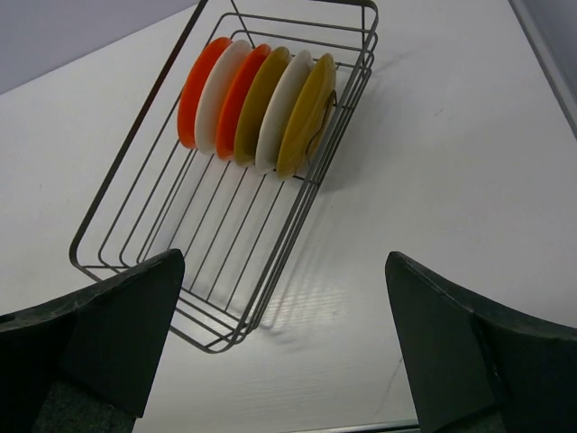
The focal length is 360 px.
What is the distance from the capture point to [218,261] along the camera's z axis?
46.7 centimetres

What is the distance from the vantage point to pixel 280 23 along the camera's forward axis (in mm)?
540

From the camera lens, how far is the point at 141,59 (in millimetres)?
623

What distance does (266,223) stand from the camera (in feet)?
1.50

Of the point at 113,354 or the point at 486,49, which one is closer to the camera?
the point at 113,354

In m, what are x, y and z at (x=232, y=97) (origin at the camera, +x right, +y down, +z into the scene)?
(-0.070, -0.133, 0.393)

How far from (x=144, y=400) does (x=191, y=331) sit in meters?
0.37

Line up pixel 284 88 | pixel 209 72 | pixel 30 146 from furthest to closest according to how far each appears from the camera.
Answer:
pixel 30 146
pixel 209 72
pixel 284 88

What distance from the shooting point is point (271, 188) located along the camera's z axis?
0.47m

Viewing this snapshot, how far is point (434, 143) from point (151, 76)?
480 millimetres

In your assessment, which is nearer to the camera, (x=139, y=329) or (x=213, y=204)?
(x=139, y=329)

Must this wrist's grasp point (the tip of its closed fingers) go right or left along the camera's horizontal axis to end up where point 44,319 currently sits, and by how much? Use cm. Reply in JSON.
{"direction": "left", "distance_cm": 4.8}

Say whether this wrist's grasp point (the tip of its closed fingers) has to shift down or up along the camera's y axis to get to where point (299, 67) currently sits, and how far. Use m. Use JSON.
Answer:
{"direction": "up", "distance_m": 0.183}

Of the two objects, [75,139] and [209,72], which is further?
[75,139]

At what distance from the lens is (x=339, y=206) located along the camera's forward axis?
436mm

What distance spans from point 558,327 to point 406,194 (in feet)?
1.15

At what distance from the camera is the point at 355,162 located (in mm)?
443

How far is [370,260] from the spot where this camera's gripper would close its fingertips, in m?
0.28

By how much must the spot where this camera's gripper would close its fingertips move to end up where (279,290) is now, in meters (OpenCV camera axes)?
(-0.013, 0.071, 0.283)

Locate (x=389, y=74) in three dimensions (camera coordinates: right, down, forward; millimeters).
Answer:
(125, -188, 461)

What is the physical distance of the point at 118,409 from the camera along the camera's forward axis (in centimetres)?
9.7

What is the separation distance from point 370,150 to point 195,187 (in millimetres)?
252

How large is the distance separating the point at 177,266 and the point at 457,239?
0.33 metres

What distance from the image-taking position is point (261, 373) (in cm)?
41.8

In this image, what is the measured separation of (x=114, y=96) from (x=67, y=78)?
14.8 cm

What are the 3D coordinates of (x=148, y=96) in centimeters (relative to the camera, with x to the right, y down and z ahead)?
(-24.1, -19.7, 57.5)

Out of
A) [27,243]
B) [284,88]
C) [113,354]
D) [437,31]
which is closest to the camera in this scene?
[113,354]
